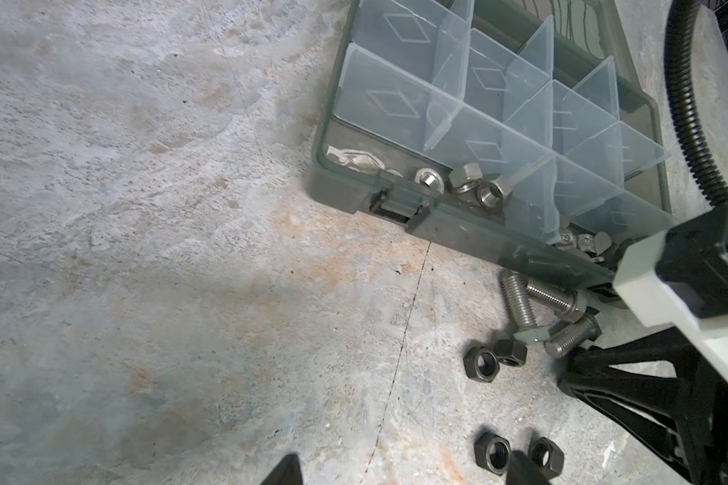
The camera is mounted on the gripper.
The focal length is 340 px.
Hooking the silver screw at <574, 334> and towing it rightward across the picture would take it which way, away from the centre or toward the centre? away from the centre
Which direction, right or left, do you sweep the silver screw at <574, 334> to get it closer to the gripper, as the camera sees it? left
If the small black nut at <480, 357> were pushed a little toward the right edge of the frame, would it get farther from the centre? yes
